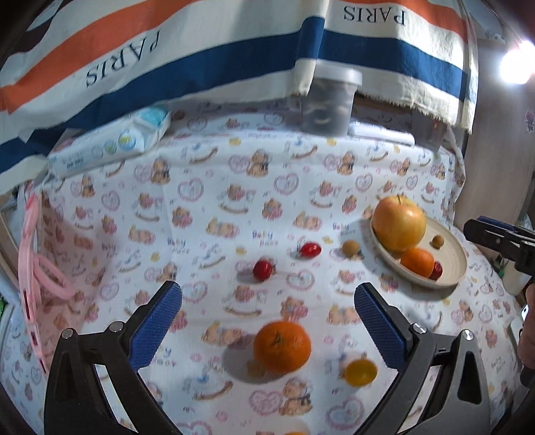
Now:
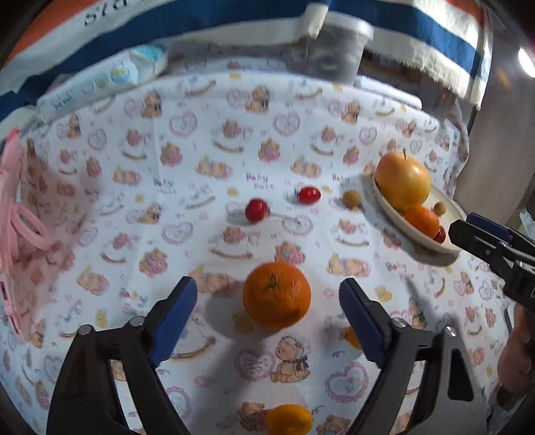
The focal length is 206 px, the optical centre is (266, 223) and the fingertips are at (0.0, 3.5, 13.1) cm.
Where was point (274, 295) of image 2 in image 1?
[279, 349]
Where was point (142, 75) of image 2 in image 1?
[148, 143]
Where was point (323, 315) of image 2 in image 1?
[324, 359]
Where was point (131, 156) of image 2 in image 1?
[145, 217]
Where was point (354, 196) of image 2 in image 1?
[353, 246]
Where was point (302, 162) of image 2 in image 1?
[303, 216]
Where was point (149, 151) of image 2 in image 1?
[161, 213]
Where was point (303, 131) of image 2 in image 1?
[302, 188]
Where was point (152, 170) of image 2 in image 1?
[166, 231]
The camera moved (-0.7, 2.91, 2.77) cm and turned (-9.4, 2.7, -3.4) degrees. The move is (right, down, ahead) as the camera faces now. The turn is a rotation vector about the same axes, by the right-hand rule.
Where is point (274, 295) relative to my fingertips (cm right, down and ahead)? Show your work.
Same point in image 1: (279, 349)
Lens distortion: too large to triangulate
Depth by eye ≈ 12.7 cm
Right of the camera ≈ 0.5 cm
Down from the camera ≈ 4.6 cm
From the fingertips = (right, down, depth) - fingertips = (0.5, 4.6, 12.7) - (0.0, 3.5, 13.1) = (0.5, 1.1, -0.4) cm
Between the fingers? maybe
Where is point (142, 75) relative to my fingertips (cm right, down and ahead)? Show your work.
Same point in image 1: (148, 143)
Lens distortion: too large to triangulate
Depth by eye ≈ 16.5 cm
Right of the camera ≈ -14.8 cm
Down from the camera ≈ -17.7 cm
From the fingertips = (right, down, depth) - fingertips = (-14.8, -17.7, 16.5) - (0.0, 3.5, 13.1) = (-14.8, -21.2, 3.4) cm
Between the fingers? no
